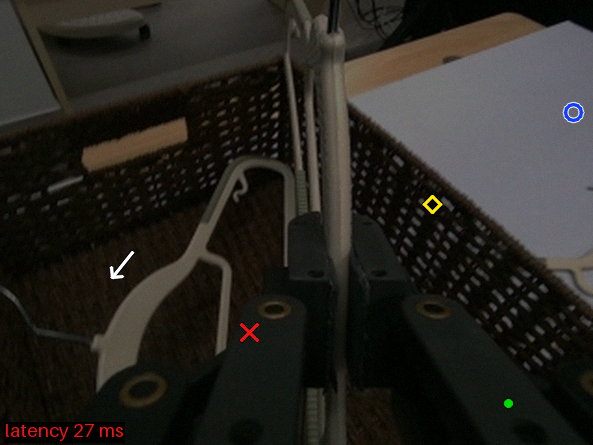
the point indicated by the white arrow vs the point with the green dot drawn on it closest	The point with the green dot drawn on it.
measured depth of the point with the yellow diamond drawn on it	248mm.
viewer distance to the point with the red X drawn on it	66mm.
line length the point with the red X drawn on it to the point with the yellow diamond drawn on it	206mm.
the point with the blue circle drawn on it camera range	519mm.
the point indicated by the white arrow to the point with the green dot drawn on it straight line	316mm.
